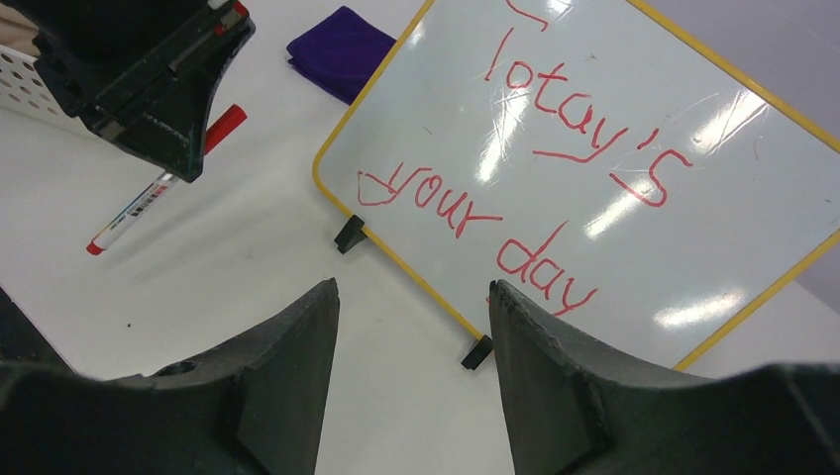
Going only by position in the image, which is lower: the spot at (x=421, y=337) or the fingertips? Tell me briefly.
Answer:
In the image, the spot at (x=421, y=337) appears lower than the fingertips.
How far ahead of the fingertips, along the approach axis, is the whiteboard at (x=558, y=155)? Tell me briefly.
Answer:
Roughly 18.3 centimeters.
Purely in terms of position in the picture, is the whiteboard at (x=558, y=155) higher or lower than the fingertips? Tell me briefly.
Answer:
In the picture, the whiteboard at (x=558, y=155) appears higher than the fingertips.
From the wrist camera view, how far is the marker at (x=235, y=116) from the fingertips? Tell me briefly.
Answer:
Something like 21.8 centimeters.
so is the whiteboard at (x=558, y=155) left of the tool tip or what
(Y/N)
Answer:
N
